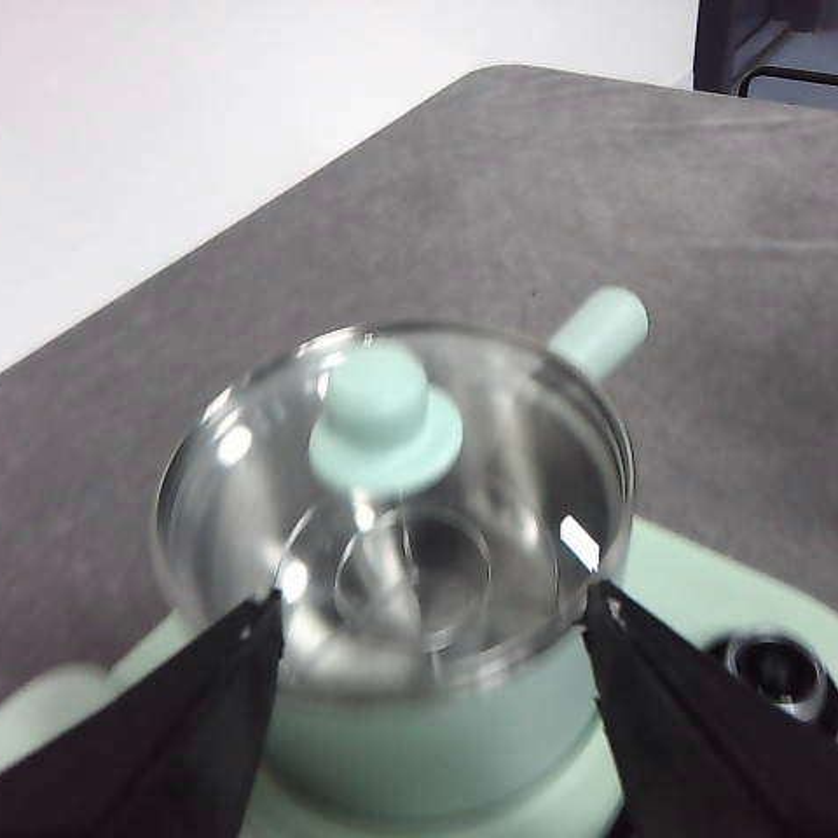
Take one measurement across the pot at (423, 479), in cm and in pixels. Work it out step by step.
Real size ≈ 14.8 cm
Edges: (155, 527), (620, 562)
Size in pixels = sqrt((620 - 155)^2 + (562 - 527)^2) = 466 px
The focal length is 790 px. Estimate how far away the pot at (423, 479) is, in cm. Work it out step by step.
Depth = focal length * real size / size in pixels = 790 * 14.8 / 466 = 25.1 cm
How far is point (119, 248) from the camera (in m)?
0.622
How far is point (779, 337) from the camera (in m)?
0.517
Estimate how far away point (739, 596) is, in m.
0.320
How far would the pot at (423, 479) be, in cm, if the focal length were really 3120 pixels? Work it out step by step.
Depth = focal length * real size / size in pixels = 3120 * 14.8 / 466 = 99.1 cm
